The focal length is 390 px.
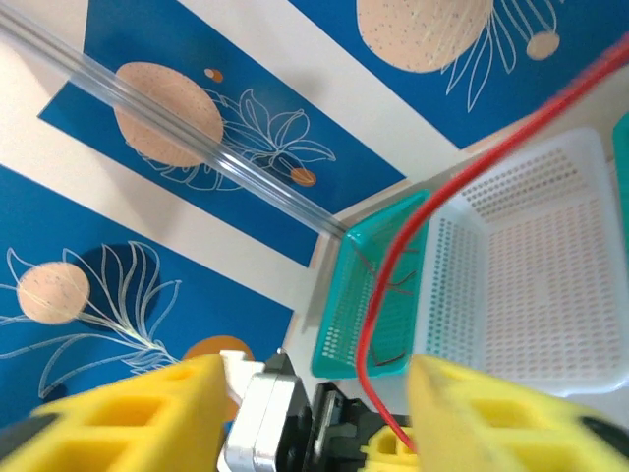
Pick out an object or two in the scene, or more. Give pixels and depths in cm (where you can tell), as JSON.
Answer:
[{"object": "red cable", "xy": [378, 295]}, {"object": "white basket", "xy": [532, 265], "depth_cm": 57.6}]

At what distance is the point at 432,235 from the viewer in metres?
0.642

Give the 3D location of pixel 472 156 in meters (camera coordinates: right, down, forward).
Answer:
(0.276, -0.137, 0.665)

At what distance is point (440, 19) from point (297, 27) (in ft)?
0.650

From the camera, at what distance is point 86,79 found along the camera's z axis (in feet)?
2.406

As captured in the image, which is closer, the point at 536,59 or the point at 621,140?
the point at 621,140

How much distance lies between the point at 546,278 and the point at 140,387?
1.970ft

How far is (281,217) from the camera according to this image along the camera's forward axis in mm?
921

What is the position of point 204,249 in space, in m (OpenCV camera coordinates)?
(-0.223, 0.027, 0.799)

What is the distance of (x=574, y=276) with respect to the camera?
20.27 inches

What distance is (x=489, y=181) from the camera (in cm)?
61.8

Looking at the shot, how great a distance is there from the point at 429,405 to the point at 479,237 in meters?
0.657

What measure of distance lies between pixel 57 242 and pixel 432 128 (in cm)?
66.6

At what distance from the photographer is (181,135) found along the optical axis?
0.807 meters

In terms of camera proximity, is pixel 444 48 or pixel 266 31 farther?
pixel 266 31

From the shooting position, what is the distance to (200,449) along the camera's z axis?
0.250 feet

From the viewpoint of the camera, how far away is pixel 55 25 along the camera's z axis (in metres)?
0.685

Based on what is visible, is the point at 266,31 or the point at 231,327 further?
the point at 231,327
